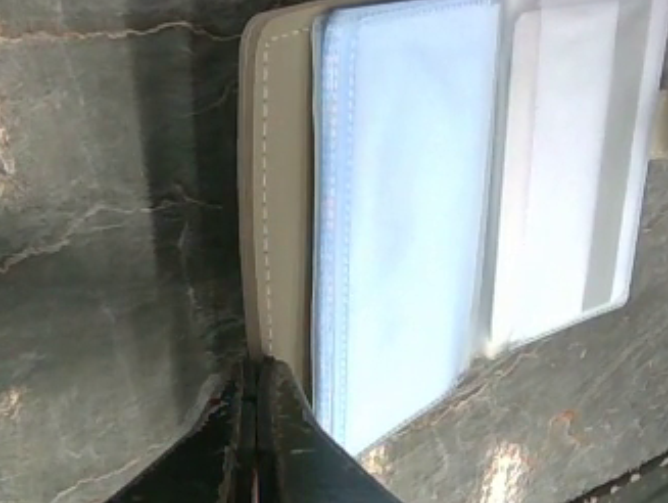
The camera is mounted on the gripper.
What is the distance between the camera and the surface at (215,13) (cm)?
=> 14.5 cm
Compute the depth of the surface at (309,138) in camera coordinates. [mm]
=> 155 mm
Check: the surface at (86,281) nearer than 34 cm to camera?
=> yes
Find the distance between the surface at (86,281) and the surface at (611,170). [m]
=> 0.149 m
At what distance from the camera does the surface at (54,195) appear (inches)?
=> 5.3 in
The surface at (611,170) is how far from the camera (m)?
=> 0.227 m
